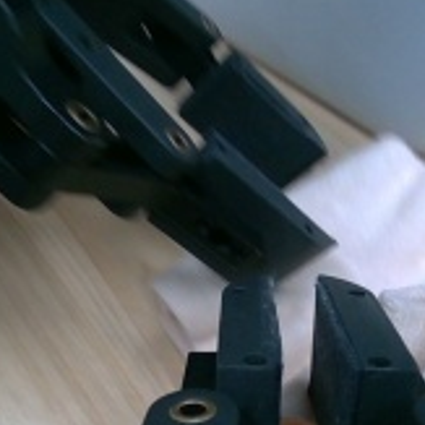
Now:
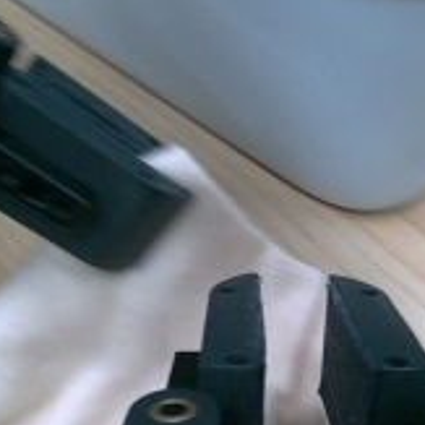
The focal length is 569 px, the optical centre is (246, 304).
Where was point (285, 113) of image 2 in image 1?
[377, 58]
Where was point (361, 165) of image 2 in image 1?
out of view
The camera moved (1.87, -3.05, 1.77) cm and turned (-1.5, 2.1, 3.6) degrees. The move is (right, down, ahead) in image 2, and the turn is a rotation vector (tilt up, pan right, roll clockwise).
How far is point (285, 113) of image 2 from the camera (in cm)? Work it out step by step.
Match in image 1: (377, 58)
Lens distortion: small
Corrected for the turn = (377, 58) rotated by (1.5, -2.1, -3.6) degrees = (340, 35)
Disparity in y = 35 − 113 = -78 px
Pixels from centre = 35 − 304 = -269 px
Depth = (focal length × move down − pixels from centre × move ahead) ÷ disparity = (569 × (-3.05) − (-269) × 1.77) ÷ (-78) = (-1735.45 − (-476.13)) ÷ (-78) = -1259.32 ÷ (-78) = 16.1 cm
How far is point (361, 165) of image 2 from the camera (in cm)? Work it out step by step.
Match in image 1: out of view, so can't triangulate
Depth ≈ 15.8 cm
